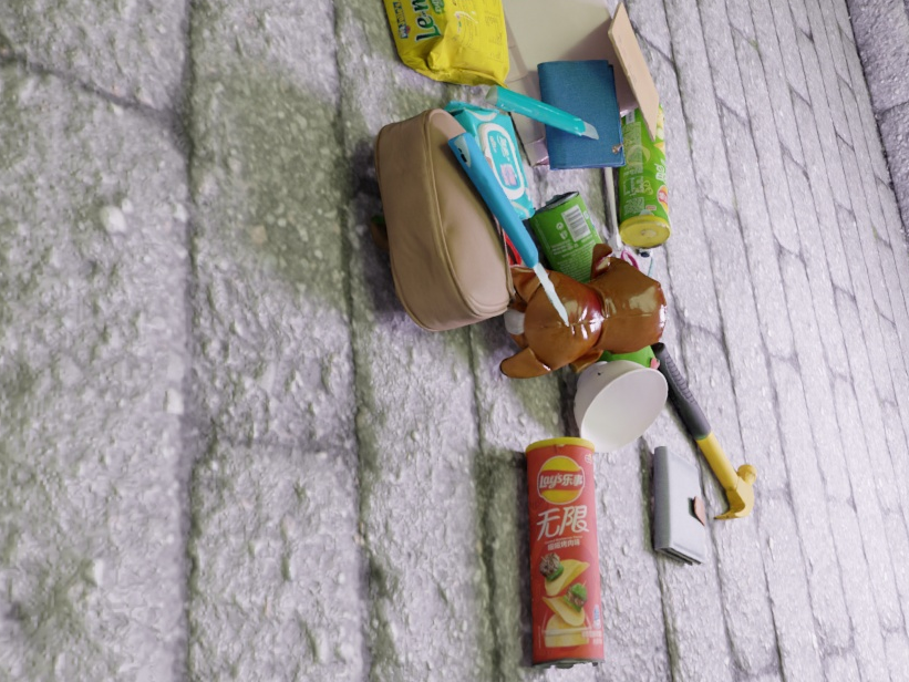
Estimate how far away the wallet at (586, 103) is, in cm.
124.7
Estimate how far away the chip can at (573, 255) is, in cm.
120.0
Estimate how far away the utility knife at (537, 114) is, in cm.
117.4
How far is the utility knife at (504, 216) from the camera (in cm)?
95.5
